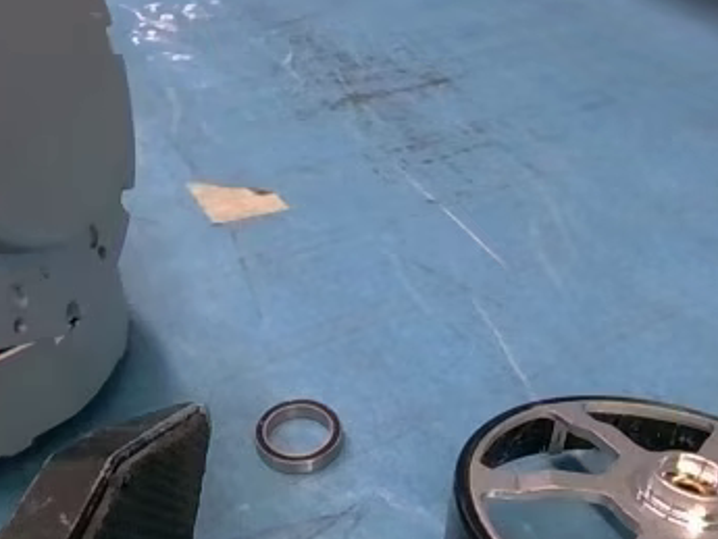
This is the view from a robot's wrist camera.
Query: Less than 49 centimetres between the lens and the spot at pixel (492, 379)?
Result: yes
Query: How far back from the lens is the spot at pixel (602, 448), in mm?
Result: Roughly 165 millimetres from the viewpoint.
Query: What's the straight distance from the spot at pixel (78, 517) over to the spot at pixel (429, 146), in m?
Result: About 0.257 metres.
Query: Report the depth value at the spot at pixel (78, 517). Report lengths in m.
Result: Its depth is about 0.070 metres.
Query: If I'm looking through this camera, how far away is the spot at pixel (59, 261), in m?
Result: I'd say 0.175 metres.
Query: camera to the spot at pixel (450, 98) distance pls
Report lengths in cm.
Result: 34.8 centimetres from the camera.
